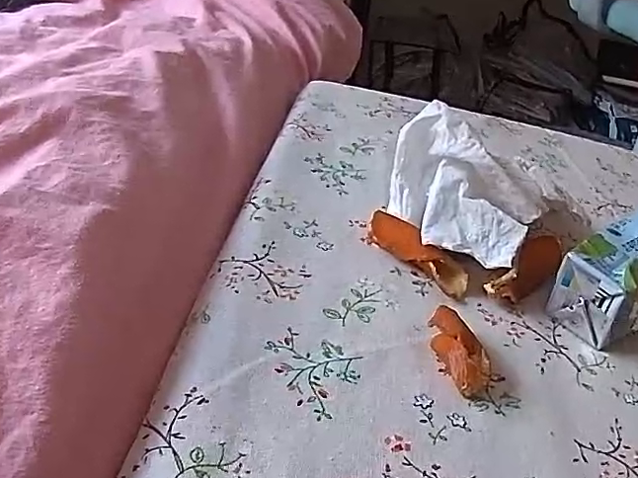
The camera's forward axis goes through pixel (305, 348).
Query: Estimate the offset from the camera to the white tissue in mm, expressed along x right, y down, z forward.
Result: (93, -75, 343)
